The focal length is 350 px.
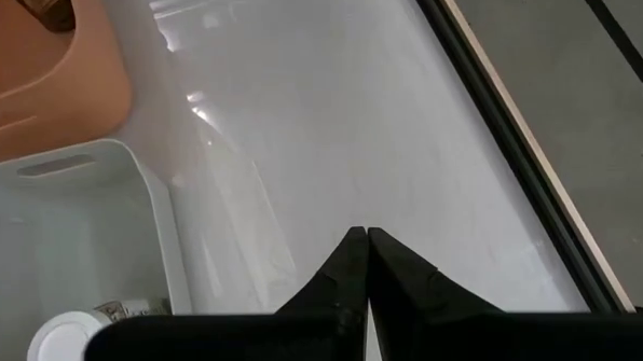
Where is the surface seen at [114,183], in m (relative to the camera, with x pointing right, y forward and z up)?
(-0.196, 0.338, -0.003)

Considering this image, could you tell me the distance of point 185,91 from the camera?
0.383 meters

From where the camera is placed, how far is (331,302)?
62 millimetres

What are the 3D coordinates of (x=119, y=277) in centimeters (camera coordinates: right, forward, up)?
(-18.6, 32.7, -8.9)

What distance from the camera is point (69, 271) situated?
1.071 ft

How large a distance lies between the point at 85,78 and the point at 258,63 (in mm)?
173

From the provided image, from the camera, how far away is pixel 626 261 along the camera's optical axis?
3.898ft

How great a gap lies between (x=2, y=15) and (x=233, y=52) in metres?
0.252

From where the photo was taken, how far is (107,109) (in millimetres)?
313

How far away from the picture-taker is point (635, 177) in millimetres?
1262

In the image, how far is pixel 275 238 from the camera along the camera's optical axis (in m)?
0.344

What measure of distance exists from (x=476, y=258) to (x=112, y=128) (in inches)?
14.74

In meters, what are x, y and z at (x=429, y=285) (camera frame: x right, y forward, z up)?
(0.021, 0.068, -0.021)

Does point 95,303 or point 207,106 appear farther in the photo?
point 207,106

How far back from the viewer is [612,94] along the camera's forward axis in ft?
4.406

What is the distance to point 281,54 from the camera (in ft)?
1.311

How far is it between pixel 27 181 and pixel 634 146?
5.776 feet

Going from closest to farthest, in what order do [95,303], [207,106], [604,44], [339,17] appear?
[95,303] < [207,106] < [339,17] < [604,44]

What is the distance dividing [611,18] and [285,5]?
66.97 inches

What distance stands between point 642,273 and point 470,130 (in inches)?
51.58

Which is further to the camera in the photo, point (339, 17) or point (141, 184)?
point (339, 17)

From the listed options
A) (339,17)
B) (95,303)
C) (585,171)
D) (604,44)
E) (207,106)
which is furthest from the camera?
(604,44)
